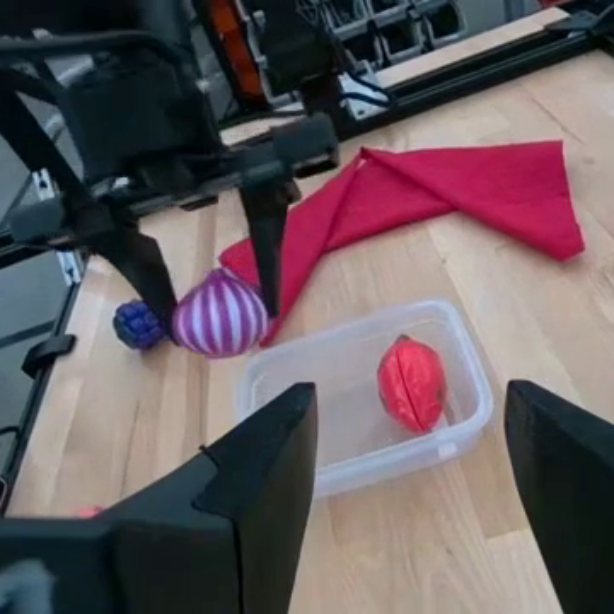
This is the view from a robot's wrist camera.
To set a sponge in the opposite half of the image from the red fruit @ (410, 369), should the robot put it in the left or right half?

left

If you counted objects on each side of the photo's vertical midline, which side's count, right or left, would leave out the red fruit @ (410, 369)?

left

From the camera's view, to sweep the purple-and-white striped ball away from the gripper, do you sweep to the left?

yes

